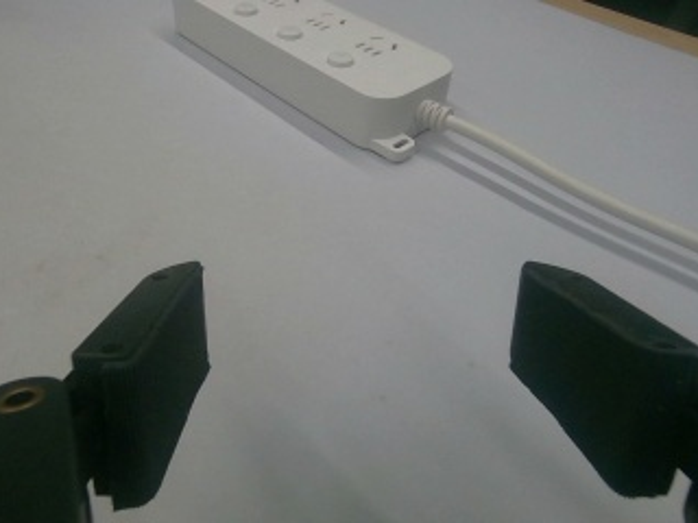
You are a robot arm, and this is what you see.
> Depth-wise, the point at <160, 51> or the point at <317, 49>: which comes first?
Going with the point at <317, 49>.
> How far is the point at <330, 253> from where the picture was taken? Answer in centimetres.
It's 20.3 cm away.
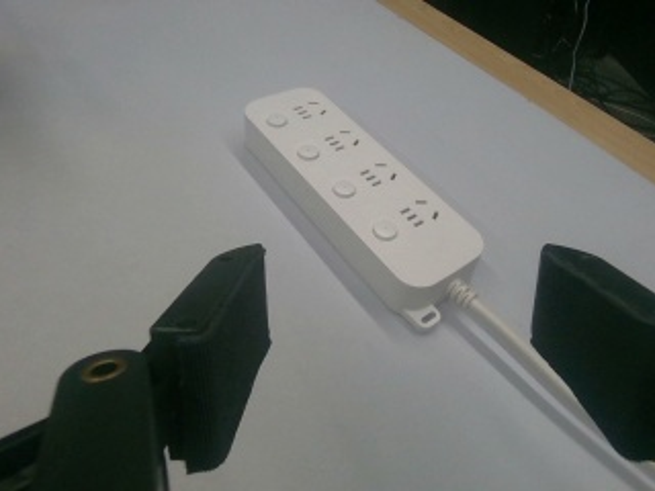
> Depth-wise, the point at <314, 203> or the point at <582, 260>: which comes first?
Going with the point at <582, 260>.
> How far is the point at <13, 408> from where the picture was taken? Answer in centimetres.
It's 21.9 cm away.
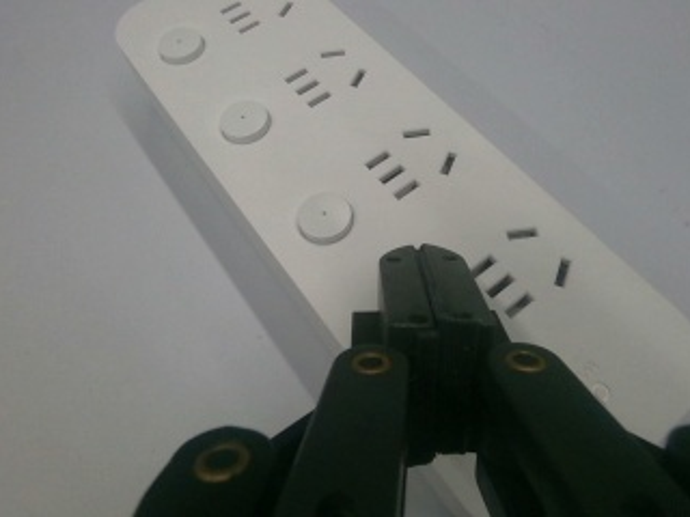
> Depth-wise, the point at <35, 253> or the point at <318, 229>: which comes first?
Going with the point at <318, 229>.
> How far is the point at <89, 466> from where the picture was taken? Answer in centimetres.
It's 13.2 cm away.
